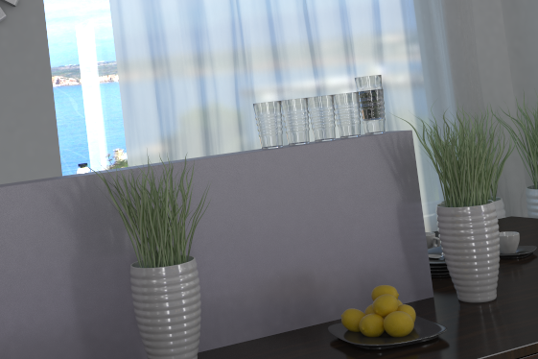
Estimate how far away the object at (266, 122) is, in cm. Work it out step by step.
Edge pixels: (266, 101), (271, 147)
Physical size ~ 11.8 cm
Size in the image = sqrt((271 - 266)**2 + (147 - 101)**2) = 46 px
Focal length ~ 850 px
Depth = focal length * physical size / size in the image = 850 * 11.8 / 46 = 218.0 cm
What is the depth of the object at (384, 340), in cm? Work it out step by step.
Edge pixels: (336, 337), (446, 328)
Physical size ~ 25.4 cm
Size in the image = sqrt((446 - 336)**2 + (337 - 328)**2) = 110 px
Depth = focal length * physical size / size in the image = 850 * 25.4 / 110 = 196.3 cm
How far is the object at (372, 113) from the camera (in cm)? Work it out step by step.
Edge pixels: (370, 89), (374, 133)
Physical size ~ 12.1 cm
Size in the image = sqrt((374 - 370)**2 + (133 - 89)**2) = 44 px
Depth = focal length * physical size / size in the image = 850 * 12.1 / 44 = 233.8 cm
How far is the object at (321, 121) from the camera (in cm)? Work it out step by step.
Edge pixels: (319, 95), (325, 140)
Physical size ~ 11.8 cm
Size in the image = sqrt((325 - 319)**2 + (140 - 95)**2) = 45 px
Depth = focal length * physical size / size in the image = 850 * 11.8 / 45 = 222.9 cm
